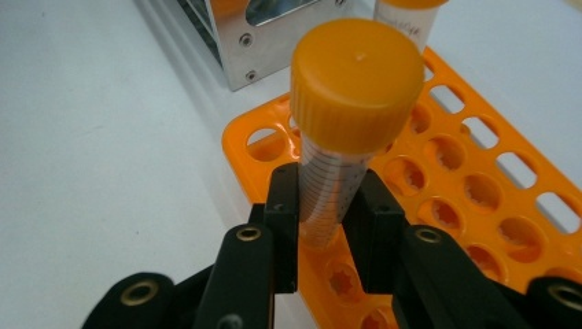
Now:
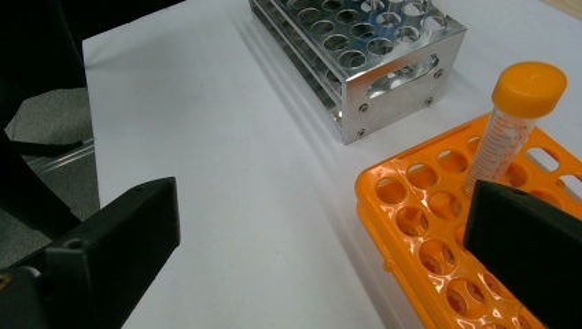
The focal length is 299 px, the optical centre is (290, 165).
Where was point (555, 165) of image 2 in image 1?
[460, 106]
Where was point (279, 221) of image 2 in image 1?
[141, 192]
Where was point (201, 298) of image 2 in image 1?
[22, 305]
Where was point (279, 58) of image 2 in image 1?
out of view
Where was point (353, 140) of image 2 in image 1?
[242, 86]
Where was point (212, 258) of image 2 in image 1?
[43, 248]
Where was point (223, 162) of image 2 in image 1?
[69, 117]
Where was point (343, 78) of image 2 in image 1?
out of view
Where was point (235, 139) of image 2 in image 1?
[88, 86]
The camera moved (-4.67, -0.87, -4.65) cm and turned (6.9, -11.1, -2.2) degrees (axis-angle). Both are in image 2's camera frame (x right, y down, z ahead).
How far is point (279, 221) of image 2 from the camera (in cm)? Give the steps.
Same point in image 1: (141, 192)
Lens distortion: small
With the camera's turn undone = (141, 192) rotated by (-6.9, 11.1, 2.2) degrees = (204, 221)
Shift in x = 204 - 279 = -75 px
Pixels from centre = 204 - 290 = -86 px
Depth = (focal length * move right - pixels from centre * move ahead) / shift = (299 * (-4.67) - (-86) * (-4.65)) / (-75) = (-1396.33 - 399.9) / (-75) = -1796.23 / (-75) = 23.9 cm
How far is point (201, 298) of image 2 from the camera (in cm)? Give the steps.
Same point in image 1: (22, 305)
Lens distortion: small
With the camera's turn undone = (22, 305) rotated by (-6.9, 11.1, 2.2) degrees = (95, 319)
Shift in x = 95 - 201 = -106 px
Pixels from centre = 95 - 290 = -195 px
Depth = (focal length * move right - pixels from centre * move ahead) / shift = (299 * (-4.67) - (-195) * (-4.65)) / (-106) = (-1396.33 - 906.75) / (-106) = -2303.08 / (-106) = 21.7 cm
